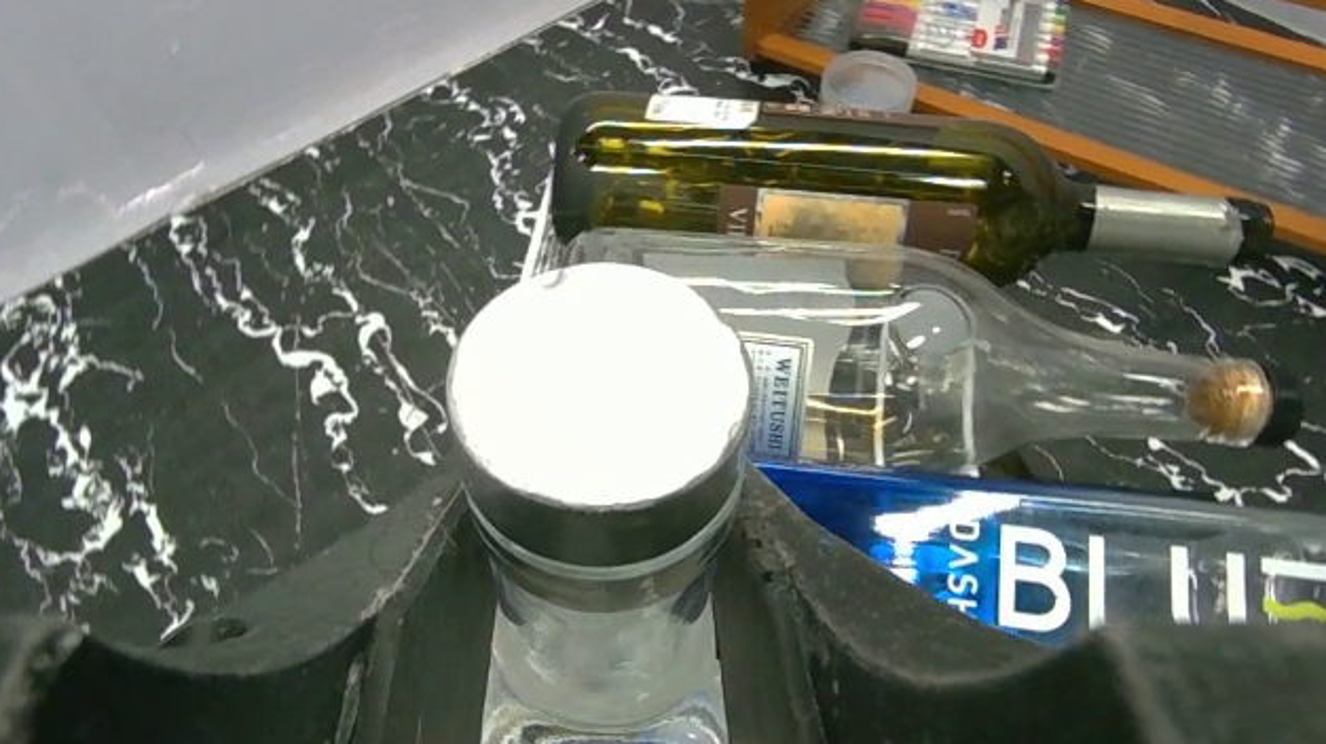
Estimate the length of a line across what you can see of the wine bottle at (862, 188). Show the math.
Real size ≈ 29.1 cm
Edge pixels: (555, 159), (1271, 228)
Size in pixels = √((1271 − 555)² + (228 − 159)²) = 719 px
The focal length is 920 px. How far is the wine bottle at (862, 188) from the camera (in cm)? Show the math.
Distance = focal length × real size ÷ size in pixels = 920 × 29.1 ÷ 719 = 37.2 cm
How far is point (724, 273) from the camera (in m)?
0.326
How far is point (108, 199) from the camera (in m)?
0.624
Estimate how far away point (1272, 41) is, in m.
0.640
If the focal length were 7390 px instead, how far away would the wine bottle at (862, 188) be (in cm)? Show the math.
Distance = focal length × real size ÷ size in pixels = 7390 × 29.1 ÷ 719 = 299.1 cm
